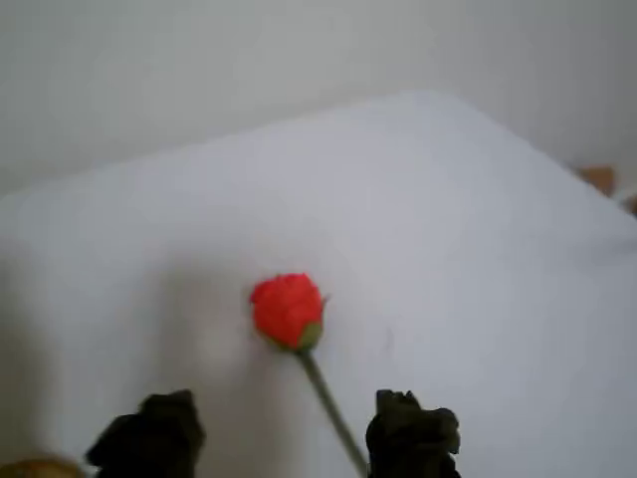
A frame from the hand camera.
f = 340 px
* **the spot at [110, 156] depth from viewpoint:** 37.0 centimetres
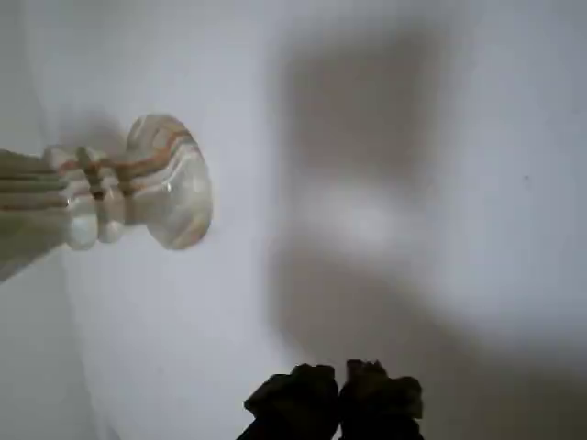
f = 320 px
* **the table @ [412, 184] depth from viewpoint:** 8.2 centimetres
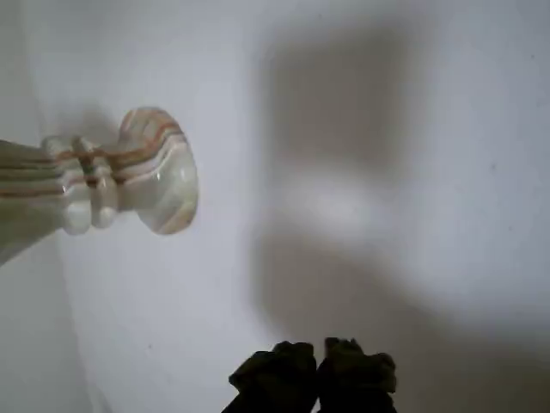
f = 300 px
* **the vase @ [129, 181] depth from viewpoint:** 12.8 centimetres
